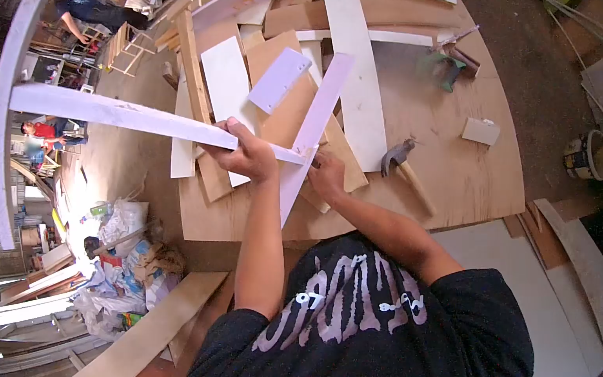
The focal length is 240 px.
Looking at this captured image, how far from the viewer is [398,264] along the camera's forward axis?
0.408 m

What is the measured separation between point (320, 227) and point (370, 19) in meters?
0.663

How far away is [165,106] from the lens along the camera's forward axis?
203.8cm

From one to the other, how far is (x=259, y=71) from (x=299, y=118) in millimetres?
207

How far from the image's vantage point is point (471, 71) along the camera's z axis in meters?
0.542

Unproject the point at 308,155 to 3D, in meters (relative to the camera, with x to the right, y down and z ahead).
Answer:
(0.016, -0.079, 0.582)

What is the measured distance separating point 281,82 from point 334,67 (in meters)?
0.159

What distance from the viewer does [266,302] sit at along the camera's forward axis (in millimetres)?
365

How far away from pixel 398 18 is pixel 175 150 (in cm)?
92.4

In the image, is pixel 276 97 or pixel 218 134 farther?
pixel 276 97

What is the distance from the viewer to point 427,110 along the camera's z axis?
605mm

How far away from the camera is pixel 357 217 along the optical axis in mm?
526

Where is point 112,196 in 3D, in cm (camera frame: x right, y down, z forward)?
(-227.1, 10.3, 225.0)

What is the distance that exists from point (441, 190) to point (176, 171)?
2.992 feet

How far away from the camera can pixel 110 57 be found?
1.688 meters

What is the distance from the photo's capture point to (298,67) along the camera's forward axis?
2.060 feet

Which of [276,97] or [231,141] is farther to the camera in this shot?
[276,97]

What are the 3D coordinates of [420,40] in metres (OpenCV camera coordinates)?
(0.364, -0.448, 0.564)

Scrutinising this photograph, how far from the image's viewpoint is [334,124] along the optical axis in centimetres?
64.0

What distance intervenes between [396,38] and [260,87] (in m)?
0.441
